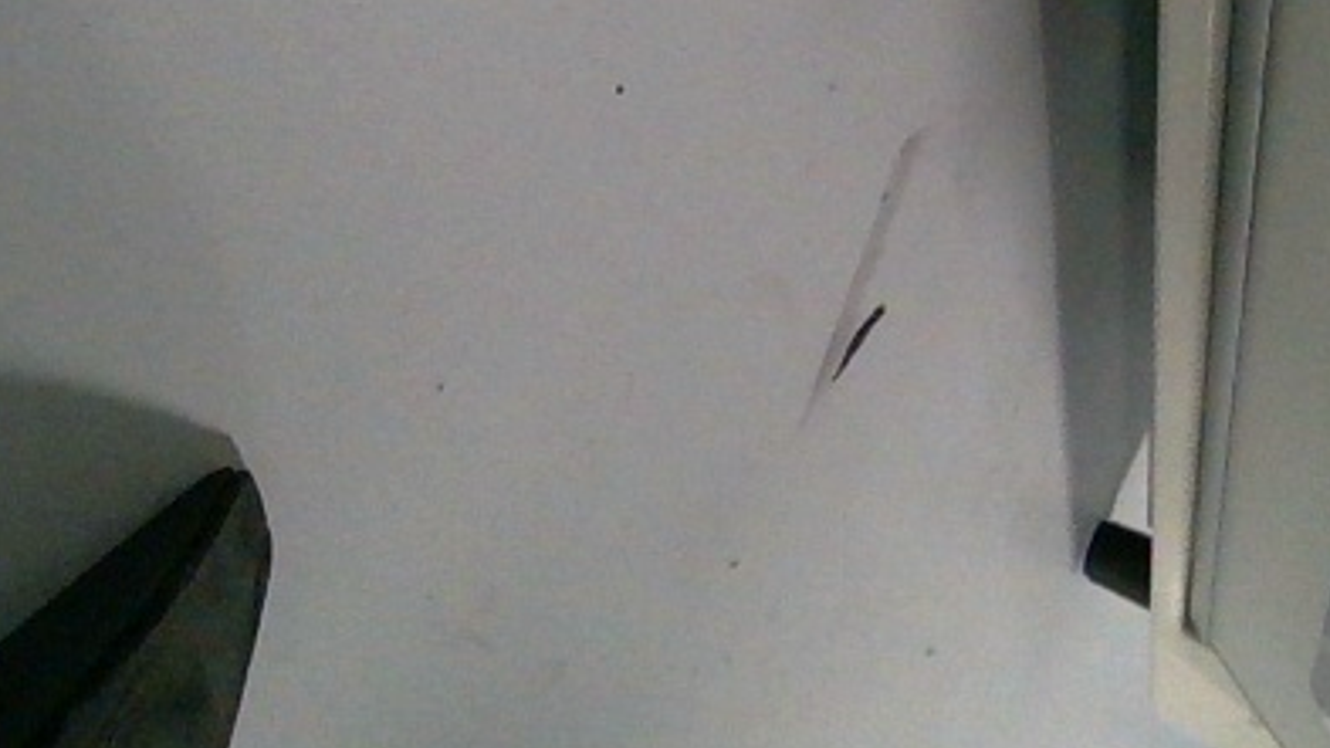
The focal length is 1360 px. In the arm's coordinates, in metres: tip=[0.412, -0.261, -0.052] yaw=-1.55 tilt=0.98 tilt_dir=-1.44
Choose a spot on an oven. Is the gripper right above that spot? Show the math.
Oven: at (1324, 45)
Where the gripper would land: (463, 355)
Gap right in the image ≈ 0.102 m
Gap up in the image ≈ 0.012 m
Image right, in the arm's axes = (cos(yaw), sin(yaw)) = (cos(-1.55), sin(-1.55)) = (0.021, -1.000)
Image up, in the arm's axes = (-sin(yaw), cos(yaw)) = (1.000, 0.021)
Move = gap right × image right + gap up × image up = 0.102 × (0.021, -1.000) + 0.012 × (1.000, 0.021) = (0.014, -0.102) m
Goal = tip + move = (0.412, -0.261) + (0.014, -0.102) = (0.426, -0.363) m
Length of the move = √(0.014² + (-0.102)²) = 0.103 m
Lined up (within 0.02 m)? 0.103 ≥ 0.02, so no
